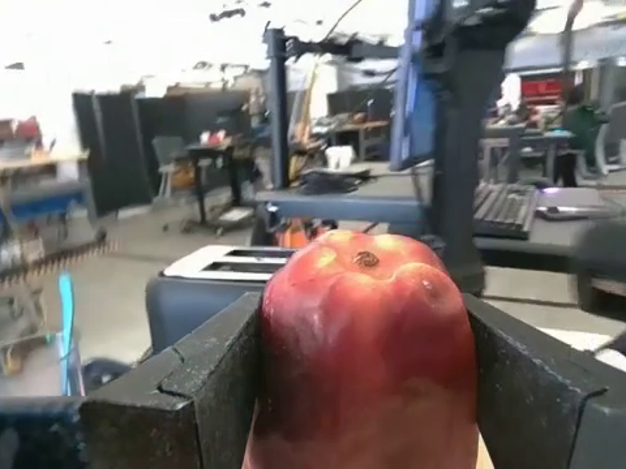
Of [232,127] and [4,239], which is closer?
[4,239]

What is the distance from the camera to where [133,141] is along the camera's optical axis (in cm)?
490.2

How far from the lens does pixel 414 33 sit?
1.980ft

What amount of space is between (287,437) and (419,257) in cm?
4.6

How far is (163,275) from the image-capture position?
17.59 inches

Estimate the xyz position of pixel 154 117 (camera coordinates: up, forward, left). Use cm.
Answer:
(132.6, 482.7, 179.8)

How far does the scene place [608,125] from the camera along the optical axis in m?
3.75

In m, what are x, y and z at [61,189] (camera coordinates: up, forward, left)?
(0.430, 4.065, 2.403)

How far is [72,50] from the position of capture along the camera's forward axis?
425.7cm

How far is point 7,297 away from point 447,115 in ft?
11.35

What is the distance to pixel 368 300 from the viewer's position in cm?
8.0

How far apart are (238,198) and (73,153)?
1.68 m

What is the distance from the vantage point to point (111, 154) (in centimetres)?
472.4

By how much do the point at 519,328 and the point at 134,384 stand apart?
2.75 inches

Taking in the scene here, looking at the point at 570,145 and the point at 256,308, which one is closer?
the point at 256,308

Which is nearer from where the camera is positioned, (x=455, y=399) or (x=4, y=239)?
(x=455, y=399)

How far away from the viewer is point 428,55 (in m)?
0.41
